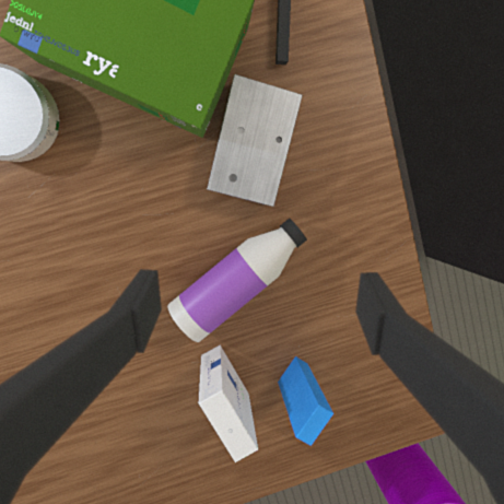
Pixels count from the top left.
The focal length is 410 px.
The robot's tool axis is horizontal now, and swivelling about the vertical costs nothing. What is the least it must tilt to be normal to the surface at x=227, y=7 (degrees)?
90°.
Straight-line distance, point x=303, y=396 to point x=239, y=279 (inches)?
5.2 inches.
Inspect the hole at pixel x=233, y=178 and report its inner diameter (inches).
0.3 inches.
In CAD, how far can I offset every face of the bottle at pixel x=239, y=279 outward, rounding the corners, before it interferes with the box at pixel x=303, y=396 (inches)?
3.8 inches.
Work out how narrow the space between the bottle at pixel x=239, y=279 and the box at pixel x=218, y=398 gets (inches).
1.0 inches.
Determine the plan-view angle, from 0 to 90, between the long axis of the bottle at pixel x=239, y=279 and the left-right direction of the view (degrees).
39°.
